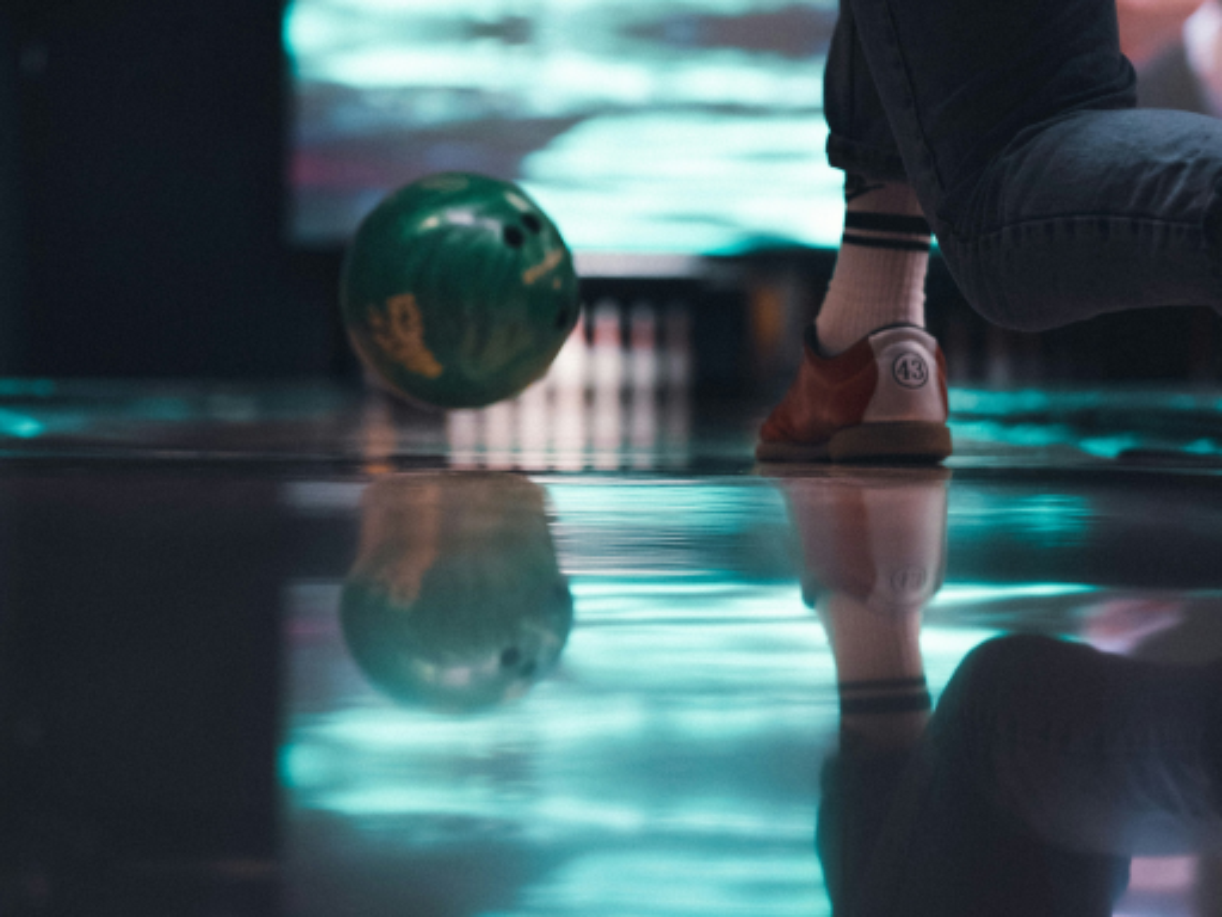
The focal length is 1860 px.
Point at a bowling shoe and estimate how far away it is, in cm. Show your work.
Pixel: (865, 402)
Endpoints: (760, 433), (943, 380)
Apparent size = √((943 − 760)² + (433 − 380)²) = 191 px
Real size ≈ 15.8 cm
Depth = focal length × real size ÷ apparent size = 1860 × 15.8 ÷ 191 = 153.9 cm
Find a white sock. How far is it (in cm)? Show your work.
Pixel: (877, 266)
Endpoints: (846, 349), (898, 182)
Apparent size = √((898 − 846)² + (349 − 182)²) = 175 px
Real size ≈ 14.6 cm
Depth = focal length × real size ÷ apparent size = 1860 × 14.6 ÷ 175 = 155.2 cm
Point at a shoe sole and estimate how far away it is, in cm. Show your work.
Pixel: (867, 445)
Endpoints: (755, 452), (948, 438)
Apparent size = √((948 − 755)² + (452 − 438)²) = 194 px
Real size ≈ 16.1 cm
Depth = focal length × real size ÷ apparent size = 1860 × 16.1 ÷ 194 = 154.4 cm
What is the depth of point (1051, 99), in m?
1.179
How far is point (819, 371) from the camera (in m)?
1.557
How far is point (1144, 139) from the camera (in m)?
1.121
